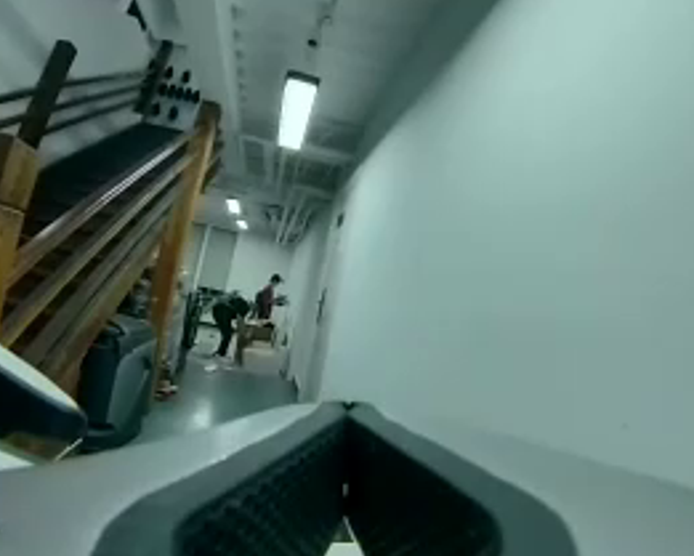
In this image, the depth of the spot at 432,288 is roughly 1.35m.
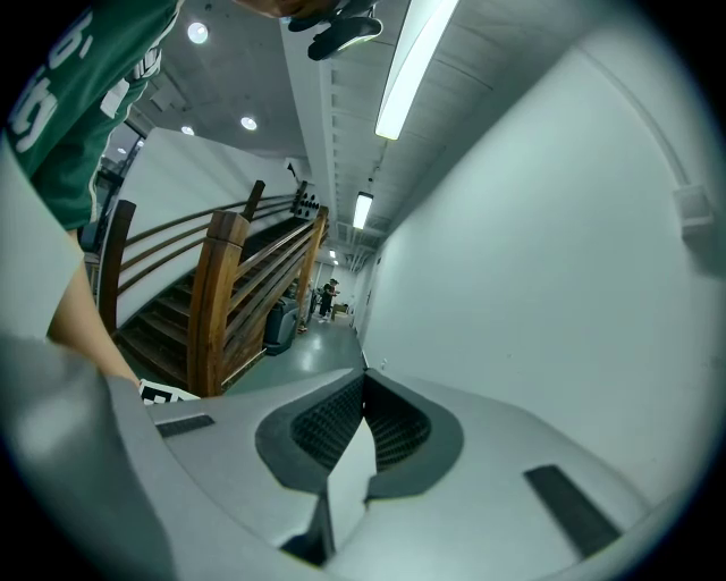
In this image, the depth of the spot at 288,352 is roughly 2.14m.
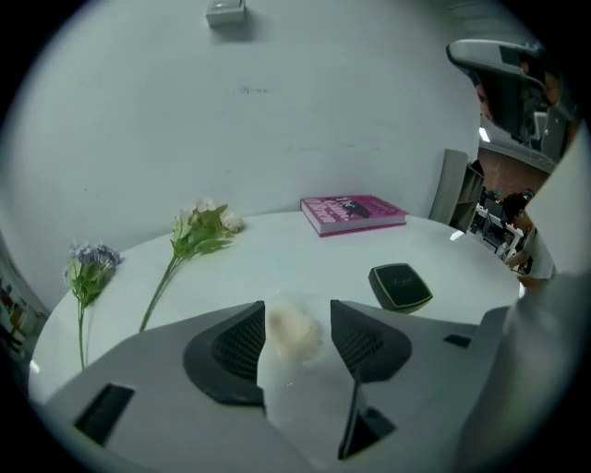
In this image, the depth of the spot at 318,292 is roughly 0.16m.
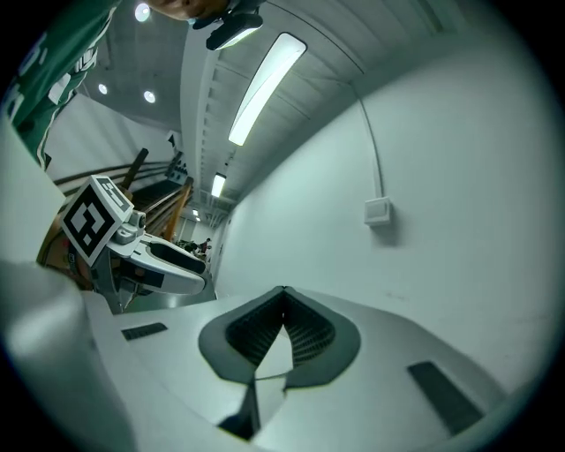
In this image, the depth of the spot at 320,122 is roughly 0.97m.
